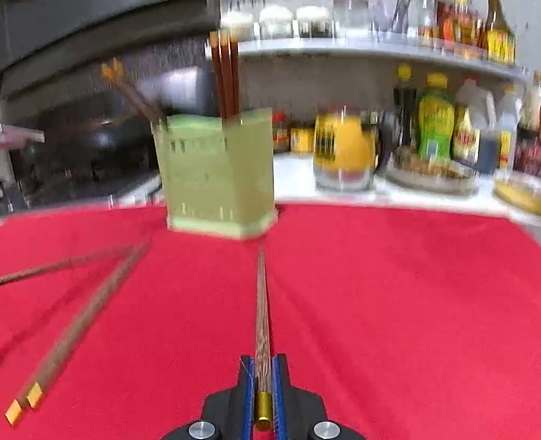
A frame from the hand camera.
Depth reading at the surface at (216, 407)? I need it in mm.
81 millimeters

What's the camera's distance to the surface at (129, 195)? I need it in mm.
603 millimeters

Please determine whether the surface at (367, 337) is closer to the camera than the surface at (308, 436).
no

